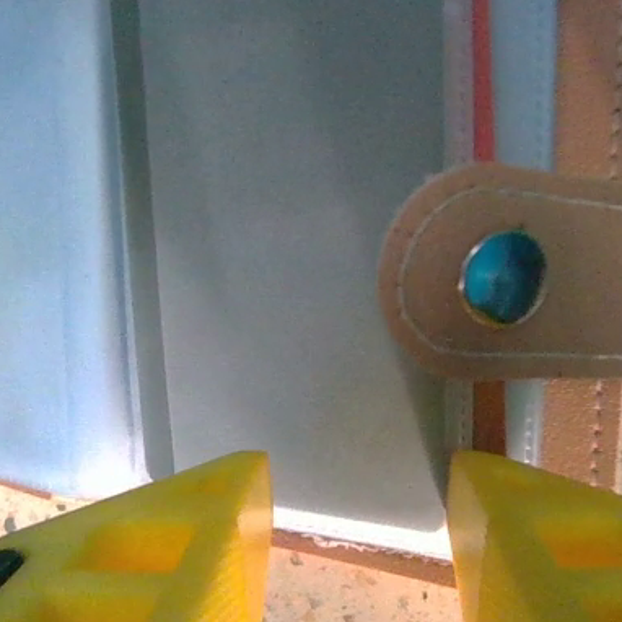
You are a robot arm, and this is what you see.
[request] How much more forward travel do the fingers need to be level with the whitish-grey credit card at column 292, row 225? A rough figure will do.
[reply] Looks like 2 cm.
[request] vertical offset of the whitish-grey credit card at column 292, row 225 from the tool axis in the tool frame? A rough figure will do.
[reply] You'd move 3 cm up.
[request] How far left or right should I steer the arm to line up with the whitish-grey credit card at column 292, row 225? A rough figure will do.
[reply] Something like 1 cm to the left.
